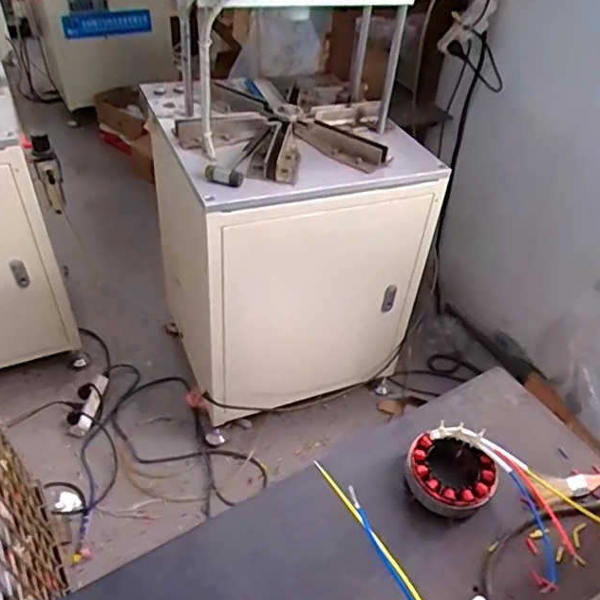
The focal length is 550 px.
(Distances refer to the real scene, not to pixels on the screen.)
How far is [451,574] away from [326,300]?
85.0 cm

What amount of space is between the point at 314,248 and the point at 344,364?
0.384 metres

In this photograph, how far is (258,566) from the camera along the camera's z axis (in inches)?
19.52

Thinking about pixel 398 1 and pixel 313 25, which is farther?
pixel 313 25

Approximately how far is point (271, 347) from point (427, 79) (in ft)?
2.894

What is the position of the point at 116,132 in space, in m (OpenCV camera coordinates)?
(-0.773, -0.705, 2.352)

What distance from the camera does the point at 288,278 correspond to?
123.7 centimetres

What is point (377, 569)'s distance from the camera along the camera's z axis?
487 millimetres

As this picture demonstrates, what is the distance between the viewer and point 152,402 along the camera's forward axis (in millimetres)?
1579

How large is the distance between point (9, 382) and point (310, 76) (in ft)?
3.930

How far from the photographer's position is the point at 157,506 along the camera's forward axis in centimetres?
137.9

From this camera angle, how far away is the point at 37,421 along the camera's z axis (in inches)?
59.43

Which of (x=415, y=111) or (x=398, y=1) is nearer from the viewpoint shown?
(x=398, y=1)

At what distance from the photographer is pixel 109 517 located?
1.330m

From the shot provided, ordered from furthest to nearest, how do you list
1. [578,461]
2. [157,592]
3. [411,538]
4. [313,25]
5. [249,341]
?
[313,25]
[249,341]
[578,461]
[411,538]
[157,592]

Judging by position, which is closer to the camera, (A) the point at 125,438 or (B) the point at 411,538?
(B) the point at 411,538

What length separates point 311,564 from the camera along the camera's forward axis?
1.631 ft

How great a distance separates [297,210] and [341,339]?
1.384 ft

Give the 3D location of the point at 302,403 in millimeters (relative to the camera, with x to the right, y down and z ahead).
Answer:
(7, 283, 1518)

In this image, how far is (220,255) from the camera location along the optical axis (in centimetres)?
110.6

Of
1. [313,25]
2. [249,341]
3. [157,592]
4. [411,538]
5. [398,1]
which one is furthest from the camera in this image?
[313,25]

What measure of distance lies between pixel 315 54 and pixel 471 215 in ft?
2.415

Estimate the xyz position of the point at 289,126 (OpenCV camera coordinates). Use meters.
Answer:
(-0.023, -0.373, 1.197)
